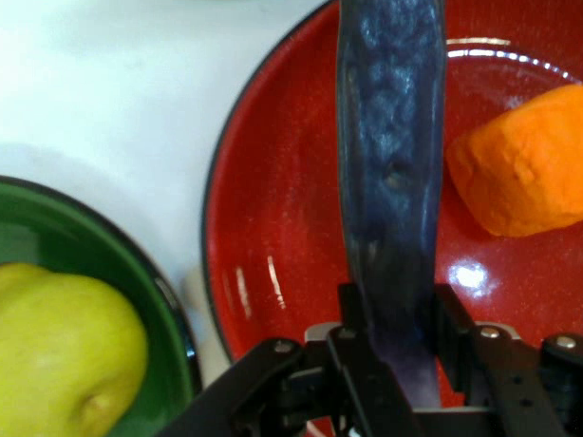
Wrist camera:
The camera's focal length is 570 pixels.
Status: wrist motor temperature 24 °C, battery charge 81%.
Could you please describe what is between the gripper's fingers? A long, shiny, dark bluish-purple object
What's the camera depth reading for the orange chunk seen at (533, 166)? 214 mm.
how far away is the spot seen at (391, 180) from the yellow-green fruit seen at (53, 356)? 147 mm.
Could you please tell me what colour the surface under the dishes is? White
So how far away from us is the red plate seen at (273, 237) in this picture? 280 mm.
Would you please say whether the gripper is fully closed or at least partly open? At least partly open
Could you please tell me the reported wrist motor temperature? 24 °C
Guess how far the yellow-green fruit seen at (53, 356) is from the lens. 222 mm.
